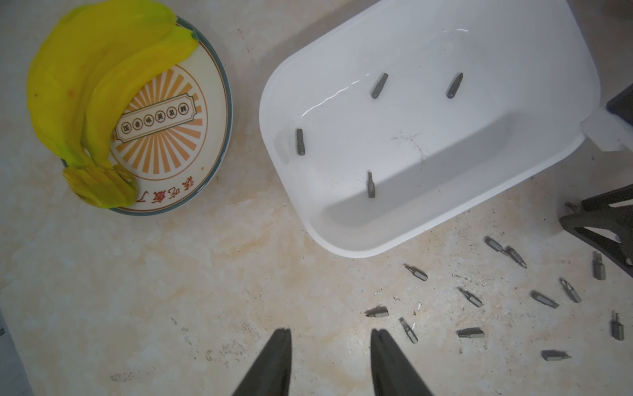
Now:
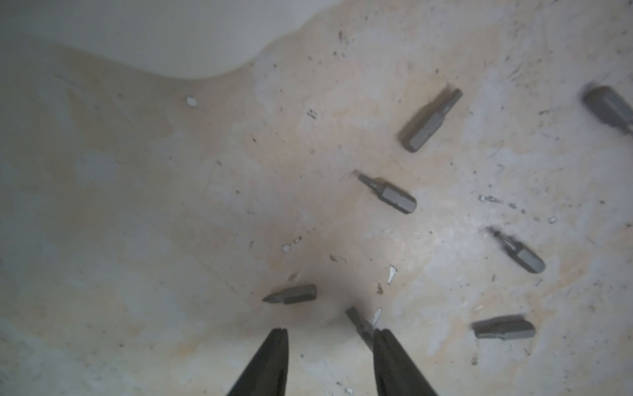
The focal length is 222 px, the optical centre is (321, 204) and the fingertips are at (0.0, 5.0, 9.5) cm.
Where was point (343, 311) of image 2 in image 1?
[399, 322]
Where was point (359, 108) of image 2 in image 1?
[404, 243]
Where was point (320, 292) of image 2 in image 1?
[389, 313]
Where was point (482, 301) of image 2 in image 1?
[460, 320]
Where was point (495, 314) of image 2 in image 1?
[466, 327]
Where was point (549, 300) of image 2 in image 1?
[490, 320]
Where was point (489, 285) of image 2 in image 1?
[461, 312]
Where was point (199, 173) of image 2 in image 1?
[345, 263]
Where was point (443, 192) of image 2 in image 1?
[437, 272]
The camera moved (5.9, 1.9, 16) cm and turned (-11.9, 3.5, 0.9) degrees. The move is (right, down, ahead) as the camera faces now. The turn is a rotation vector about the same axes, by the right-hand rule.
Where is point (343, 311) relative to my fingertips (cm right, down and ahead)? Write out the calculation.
Match in image 1: (399, 322)
Lens distortion: small, but non-square pixels can throw off triangulation
Depth by eye ≈ 10.1 cm
Right of the camera ≈ 1.0 cm
Down from the camera ≈ 4.6 cm
Offset = (right, down, depth) - fingertips = (1.0, 4.6, 10.1) - (0.0, 5.0, 9.5) = (1.0, -0.4, 0.6) cm
Between the fingers? maybe
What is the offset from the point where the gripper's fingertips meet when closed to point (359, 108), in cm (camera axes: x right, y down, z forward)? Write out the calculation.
Match in image 1: (404, 243)
Lens distortion: small, but non-square pixels can throw off triangulation
Depth by eye ≈ 8.2 cm
Right of the camera ≈ 1.4 cm
Down from the camera ≈ -3.3 cm
Offset = (right, down, depth) - fingertips = (1.4, -3.3, 8.2) - (0.0, 5.0, 9.5) = (1.4, -8.3, -1.3) cm
Between the fingers? no
